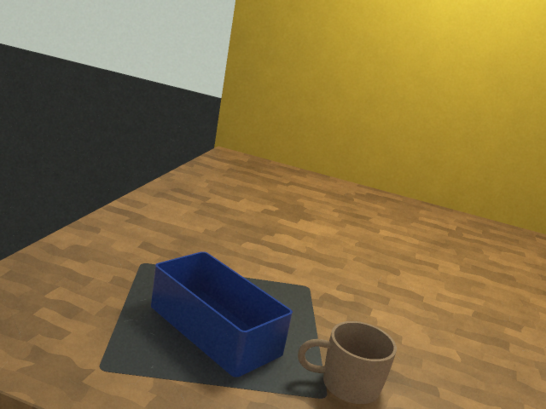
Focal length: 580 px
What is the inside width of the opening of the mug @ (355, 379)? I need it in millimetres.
82 mm.
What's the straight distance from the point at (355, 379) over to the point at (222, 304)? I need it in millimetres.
265 mm.
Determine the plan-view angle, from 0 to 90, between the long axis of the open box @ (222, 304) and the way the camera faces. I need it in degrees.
49°.
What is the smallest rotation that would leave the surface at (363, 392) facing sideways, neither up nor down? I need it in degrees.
5°.
